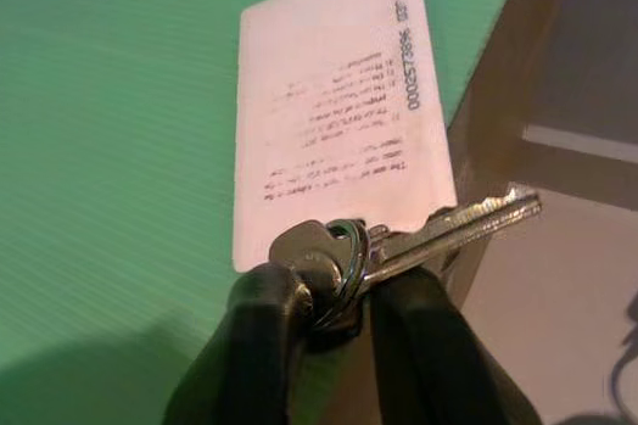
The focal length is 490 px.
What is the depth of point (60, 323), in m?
0.142
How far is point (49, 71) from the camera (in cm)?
19.9
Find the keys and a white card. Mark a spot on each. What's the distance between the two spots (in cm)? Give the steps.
Keys: at (391, 246), depth ≈ 10.0 cm
White card: at (328, 106), depth ≈ 13.5 cm
Offset in the image plane ≈ 3.9 cm
Depth offset = 13.5 - 10.0 = 3.5 cm
Straight-line distance = √(offset in the image plane² + depth offset²) = √(3.9² + 3.5²) = 5.2 cm
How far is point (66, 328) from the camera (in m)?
0.141
